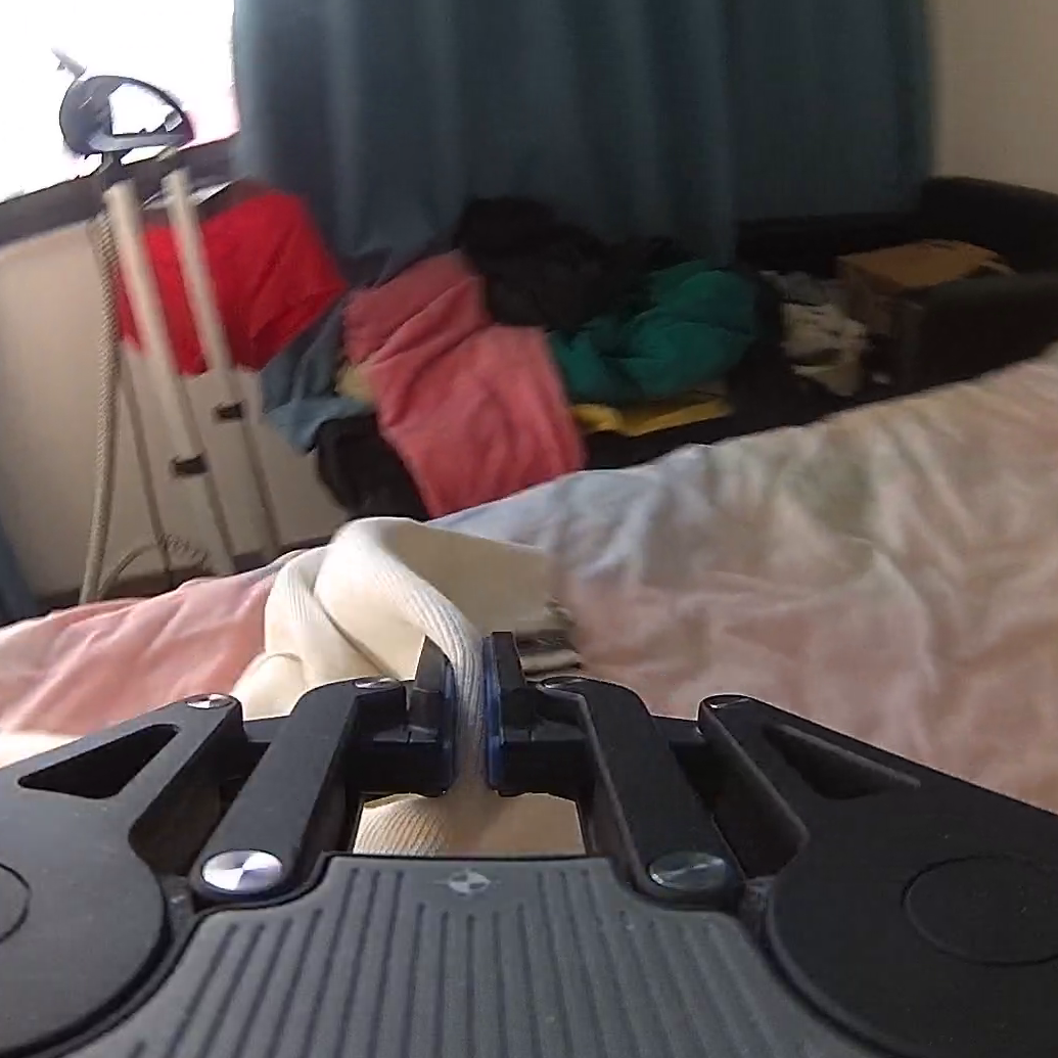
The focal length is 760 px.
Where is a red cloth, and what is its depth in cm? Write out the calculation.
Pixel: (470, 393)
Endpoints: (377, 418), (546, 345)
Apparent size = √((546 − 377)² + (418 − 345)²) = 184 px
Real size ≈ 29.1 cm
Depth = focal length × real size ÷ apparent size = 760 × 29.1 ÷ 184 = 120.2 cm
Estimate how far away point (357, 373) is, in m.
1.288
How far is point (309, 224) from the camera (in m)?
1.153
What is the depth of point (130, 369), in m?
1.205
